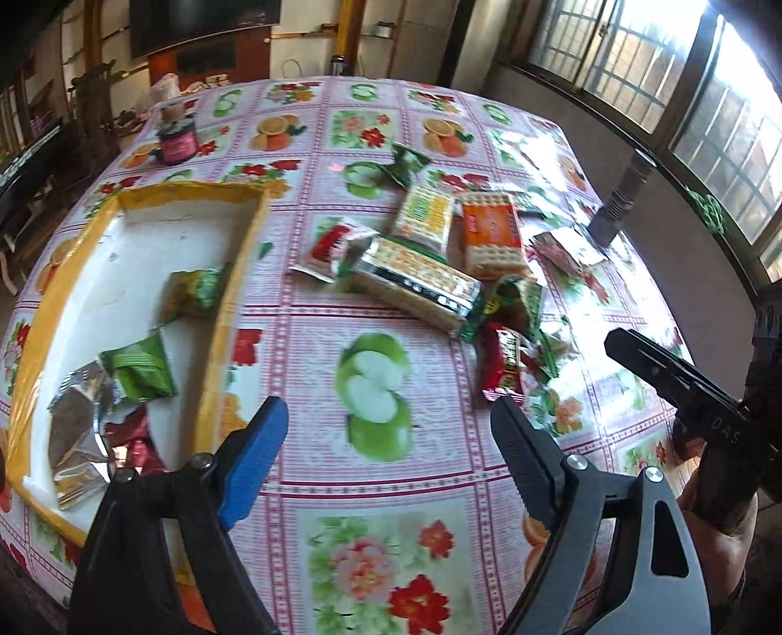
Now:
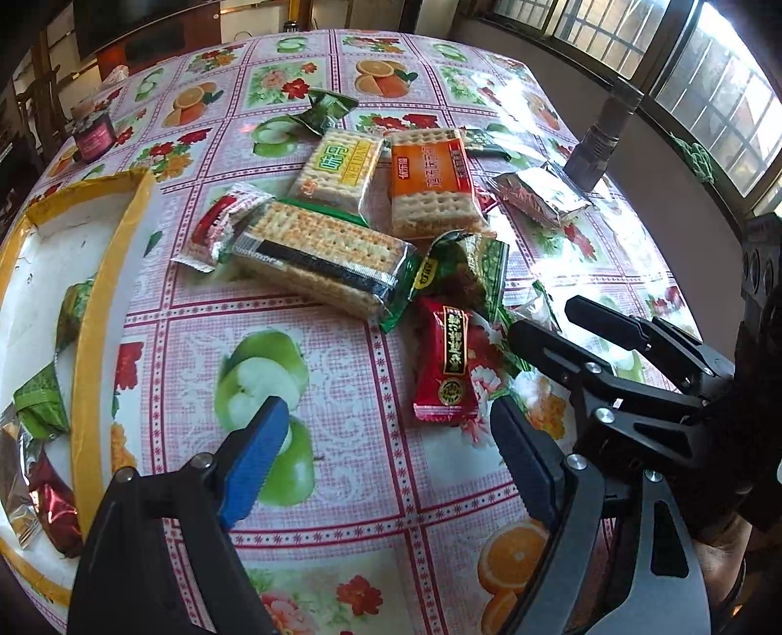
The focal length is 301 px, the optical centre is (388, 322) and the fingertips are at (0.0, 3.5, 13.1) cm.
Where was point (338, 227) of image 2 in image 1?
[430, 264]
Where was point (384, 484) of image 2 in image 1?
[461, 447]
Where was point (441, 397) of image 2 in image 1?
[501, 388]
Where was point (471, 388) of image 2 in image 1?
[520, 385]
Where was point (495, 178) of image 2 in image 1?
[535, 236]
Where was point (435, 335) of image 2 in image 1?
[497, 346]
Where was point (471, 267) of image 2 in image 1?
[523, 302]
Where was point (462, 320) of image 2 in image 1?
[515, 337]
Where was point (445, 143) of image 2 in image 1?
[502, 206]
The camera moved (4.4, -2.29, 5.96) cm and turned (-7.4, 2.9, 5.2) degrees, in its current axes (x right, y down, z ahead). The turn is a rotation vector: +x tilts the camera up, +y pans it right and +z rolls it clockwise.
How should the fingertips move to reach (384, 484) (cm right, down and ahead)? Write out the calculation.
Same point in image 1: (461, 447)
Lens distortion: noticeable, but triangulation still works here
Without the rotation = (461, 447) rotated by (7.4, -2.9, -5.2) degrees = (451, 396)
Disparity in y = 396 - 484 = -88 px
Pixels from centre = 396 - 322 = 74 px
Depth = (focal length * move down - pixels from centre * move ahead) / disparity = (301 * (-2.29) - 74 * 5.96) / (-88) = (-689.29 - 441.04) / (-88) = -1130.33 / (-88) = 12.8 cm
Right of the camera ~ -0.2 cm
Down from the camera ~ 7.7 cm
From the fingertips = (right, down, depth) - fingertips = (-0.2, 7.7, 12.8) - (0.0, 3.5, 13.1) = (-0.2, 4.2, -0.3) cm
Is that point where the fingertips would close? no
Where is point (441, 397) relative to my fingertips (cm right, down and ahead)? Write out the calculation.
Same point in image 1: (501, 388)
Lens distortion: small
Without the rotation = (501, 388) rotated by (7.4, -2.9, -5.2) degrees = (486, 338)
Disparity in y = 338 - 397 = -59 px
Pixels from centre = 338 - 322 = 16 px
Depth = (focal length * move down - pixels from centre * move ahead) / disparity = (301 * (-2.29) - 16 * 5.96) / (-59) = (-689.29 - 95.36) / (-59) = -784.65 / (-59) = 13.3 cm
Right of the camera = (x - centre x) * depth / focal length = (441 - 388) * 13.3 / 301 = 2.3 cm
Down from the camera = (y - centre y) * depth / focal length = (397 - 322) * 13.3 / 301 = 3.3 cm
From the fingertips = (right, down, depth) - fingertips = (2.3, 3.3, 13.3) - (0.0, 3.5, 13.1) = (2.3, -0.2, 0.2) cm
Is that point where the fingertips would close? maybe
